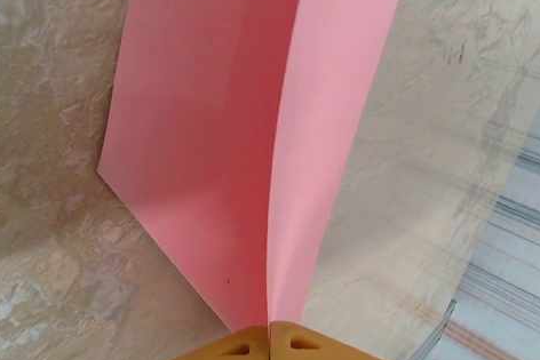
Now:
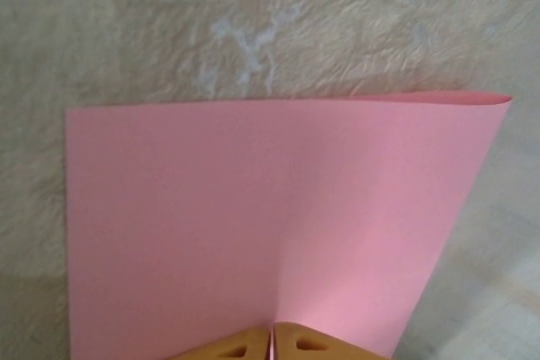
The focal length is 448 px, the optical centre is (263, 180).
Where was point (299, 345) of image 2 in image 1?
on the gripper
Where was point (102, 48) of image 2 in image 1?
out of view
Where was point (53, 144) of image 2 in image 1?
out of view
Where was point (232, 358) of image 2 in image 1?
on the gripper
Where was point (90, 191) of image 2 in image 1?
out of view
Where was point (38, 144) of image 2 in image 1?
out of view
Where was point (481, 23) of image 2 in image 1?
out of view
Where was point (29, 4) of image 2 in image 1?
out of view
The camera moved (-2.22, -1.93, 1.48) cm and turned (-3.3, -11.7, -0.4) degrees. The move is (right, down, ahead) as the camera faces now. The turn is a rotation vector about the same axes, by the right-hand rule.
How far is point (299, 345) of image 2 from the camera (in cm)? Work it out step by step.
Match in image 1: it moves with the camera, so can't triangulate
Depth by eye ≈ 8.2 cm
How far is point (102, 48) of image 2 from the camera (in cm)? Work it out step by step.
Match in image 1: out of view, so can't triangulate
Depth by eye ≈ 4.6 cm
